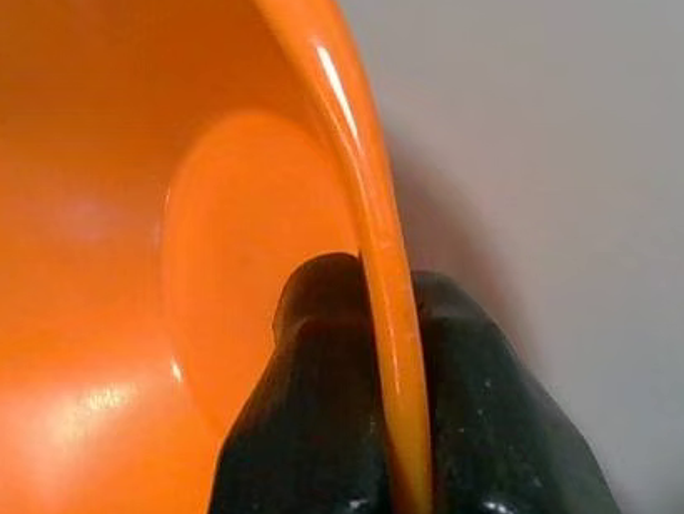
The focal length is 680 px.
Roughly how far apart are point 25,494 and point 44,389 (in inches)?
1.19

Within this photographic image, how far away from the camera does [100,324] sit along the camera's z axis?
0.659 feet

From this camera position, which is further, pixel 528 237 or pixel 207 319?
pixel 207 319

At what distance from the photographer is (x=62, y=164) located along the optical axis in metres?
0.192

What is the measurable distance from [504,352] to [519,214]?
46 millimetres

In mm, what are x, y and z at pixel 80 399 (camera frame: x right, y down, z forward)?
(-78, 42, 202)

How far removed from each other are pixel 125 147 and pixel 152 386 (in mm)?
69

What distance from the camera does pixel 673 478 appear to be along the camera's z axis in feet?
0.293

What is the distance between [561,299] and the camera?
0.339ft

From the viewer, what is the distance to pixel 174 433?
190 millimetres

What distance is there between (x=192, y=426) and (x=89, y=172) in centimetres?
7.8

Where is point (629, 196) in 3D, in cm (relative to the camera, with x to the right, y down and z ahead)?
(4.2, -0.9, 9.8)

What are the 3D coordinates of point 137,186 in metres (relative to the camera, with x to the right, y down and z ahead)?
(-0.058, -0.020, 0.189)

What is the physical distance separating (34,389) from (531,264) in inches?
6.31

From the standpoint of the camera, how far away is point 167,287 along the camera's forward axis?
194mm

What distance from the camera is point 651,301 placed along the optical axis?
9.4 cm

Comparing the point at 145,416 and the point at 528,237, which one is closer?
the point at 528,237

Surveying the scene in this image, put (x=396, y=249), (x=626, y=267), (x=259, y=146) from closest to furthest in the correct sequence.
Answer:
(x=396, y=249) < (x=626, y=267) < (x=259, y=146)

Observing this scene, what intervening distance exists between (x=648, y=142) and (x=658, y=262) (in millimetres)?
17

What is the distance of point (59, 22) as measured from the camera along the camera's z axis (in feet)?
0.525

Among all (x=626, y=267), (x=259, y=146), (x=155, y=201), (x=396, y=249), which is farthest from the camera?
(x=155, y=201)

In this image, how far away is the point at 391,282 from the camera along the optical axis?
0.197 ft

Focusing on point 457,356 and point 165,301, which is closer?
point 457,356
